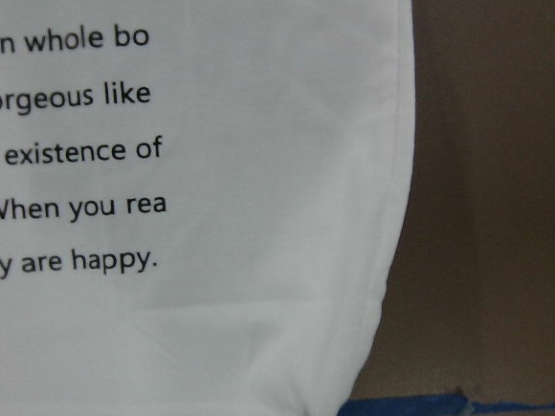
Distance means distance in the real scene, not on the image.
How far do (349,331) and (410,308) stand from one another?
0.031 metres

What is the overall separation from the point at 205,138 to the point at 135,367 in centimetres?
10.1

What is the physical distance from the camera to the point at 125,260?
0.182m

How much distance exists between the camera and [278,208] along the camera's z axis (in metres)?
0.180

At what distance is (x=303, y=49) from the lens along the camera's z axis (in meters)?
0.174

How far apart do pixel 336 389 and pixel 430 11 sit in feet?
0.502

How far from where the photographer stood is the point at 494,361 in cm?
18.8

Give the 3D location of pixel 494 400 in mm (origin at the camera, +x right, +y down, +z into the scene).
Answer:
(93, 83, 190)

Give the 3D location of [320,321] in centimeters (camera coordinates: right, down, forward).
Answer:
(1.7, 4.5, 17.6)

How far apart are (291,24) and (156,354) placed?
0.477 ft

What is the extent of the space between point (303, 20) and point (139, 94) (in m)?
0.071

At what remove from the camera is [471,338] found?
187 mm

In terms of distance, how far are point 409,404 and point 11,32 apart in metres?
0.224

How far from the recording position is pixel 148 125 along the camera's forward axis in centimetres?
17.7

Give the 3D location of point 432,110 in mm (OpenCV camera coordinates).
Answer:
(63, -40, 179)

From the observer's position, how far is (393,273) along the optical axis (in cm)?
18.5

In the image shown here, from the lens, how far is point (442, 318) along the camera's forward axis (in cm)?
18.7

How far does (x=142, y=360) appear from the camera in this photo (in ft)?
0.611
